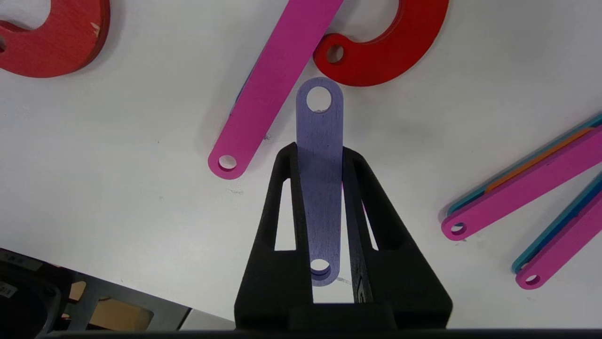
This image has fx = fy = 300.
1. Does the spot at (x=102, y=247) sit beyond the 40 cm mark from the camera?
no
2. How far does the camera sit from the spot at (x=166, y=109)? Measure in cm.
Depth: 15.6 cm.
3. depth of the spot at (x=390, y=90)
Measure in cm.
15.7 cm.
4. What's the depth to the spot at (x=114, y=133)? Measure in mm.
It's roughly 160 mm from the lens.
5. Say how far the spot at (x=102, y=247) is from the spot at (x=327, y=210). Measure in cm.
About 15.5 cm apart.
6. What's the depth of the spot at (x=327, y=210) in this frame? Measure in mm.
Roughly 127 mm.
